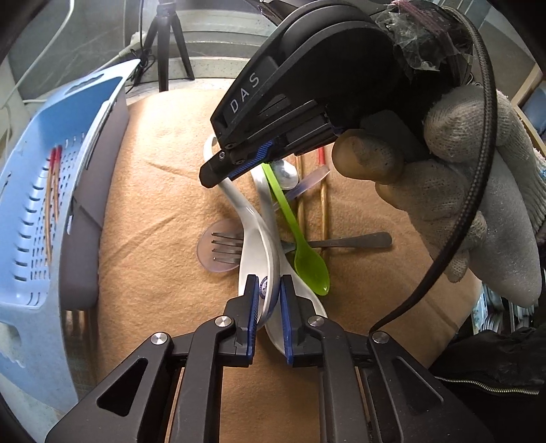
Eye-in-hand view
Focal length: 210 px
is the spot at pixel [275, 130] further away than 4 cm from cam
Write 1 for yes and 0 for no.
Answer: 1
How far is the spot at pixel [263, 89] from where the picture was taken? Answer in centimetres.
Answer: about 6.3 cm
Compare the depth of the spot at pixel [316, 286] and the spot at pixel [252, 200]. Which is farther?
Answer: the spot at pixel [252, 200]
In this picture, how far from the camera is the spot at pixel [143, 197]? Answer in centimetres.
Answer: about 15.5 cm
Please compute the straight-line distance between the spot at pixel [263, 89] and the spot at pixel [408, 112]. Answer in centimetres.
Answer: about 5.4 cm
